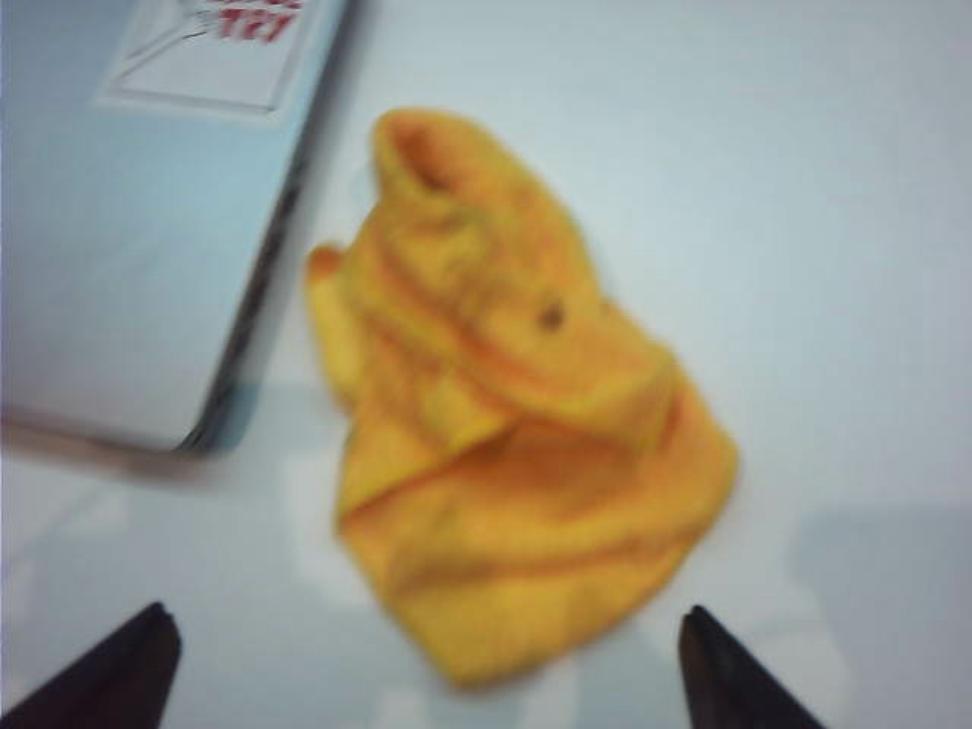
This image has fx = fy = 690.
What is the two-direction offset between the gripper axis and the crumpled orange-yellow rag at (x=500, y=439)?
Move 0.8cm right and 7.2cm down.

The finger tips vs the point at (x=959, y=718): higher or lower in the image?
In the image, the finger tips appear higher than the point at (x=959, y=718).

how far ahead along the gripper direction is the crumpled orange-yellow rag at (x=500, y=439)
About 13.6cm, forward only.

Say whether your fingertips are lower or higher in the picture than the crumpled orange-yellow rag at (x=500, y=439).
In the picture, the fingertips appear lower than the crumpled orange-yellow rag at (x=500, y=439).

